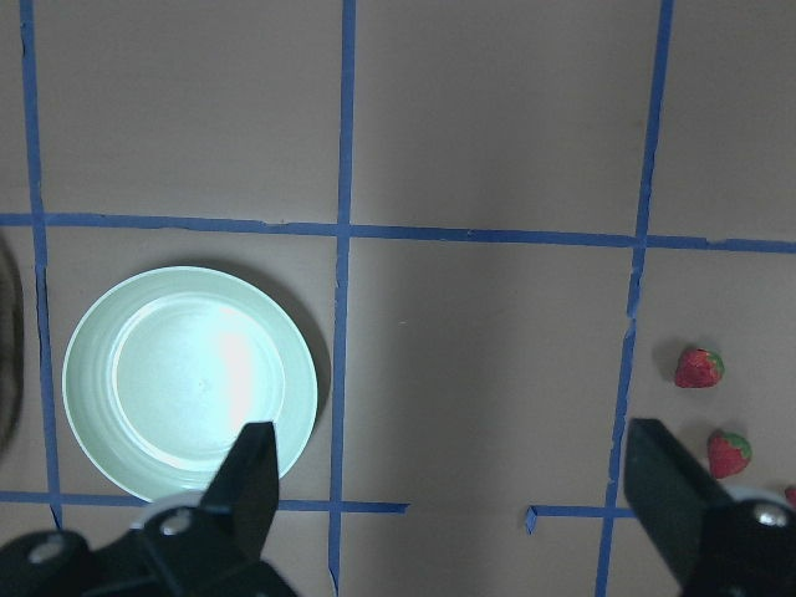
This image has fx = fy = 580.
Prompt: If this photo were flipped left-to-right, on which side would the red strawberry located at (700, 367) appear, right or left?
Response: Left.

Prompt: Should the camera swing right or left to carry the plate located at (183, 355) away from the centre of the view?
Response: Right.

